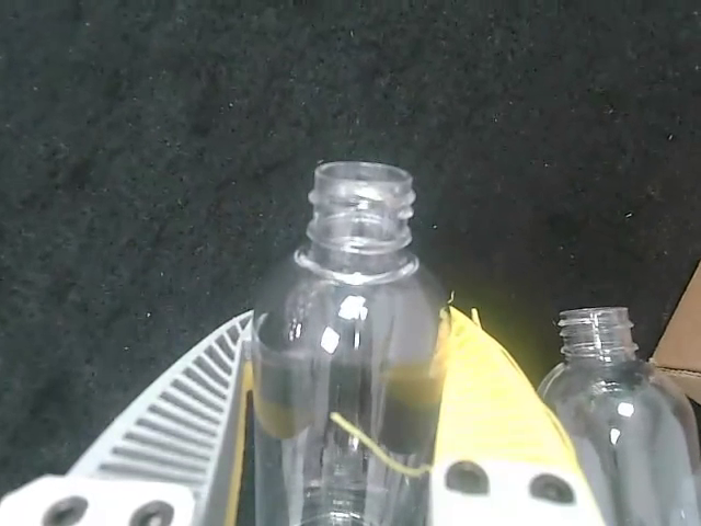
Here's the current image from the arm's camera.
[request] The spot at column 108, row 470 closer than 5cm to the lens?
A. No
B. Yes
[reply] A
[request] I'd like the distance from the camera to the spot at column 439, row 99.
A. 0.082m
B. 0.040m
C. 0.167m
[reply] C
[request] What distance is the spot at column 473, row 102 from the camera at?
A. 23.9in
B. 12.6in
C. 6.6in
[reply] C
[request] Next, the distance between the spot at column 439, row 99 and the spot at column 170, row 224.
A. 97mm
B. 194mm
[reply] A
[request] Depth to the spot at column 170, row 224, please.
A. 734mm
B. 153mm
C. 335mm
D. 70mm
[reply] B
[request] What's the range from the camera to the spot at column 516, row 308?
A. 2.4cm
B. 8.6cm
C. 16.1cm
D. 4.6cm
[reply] C
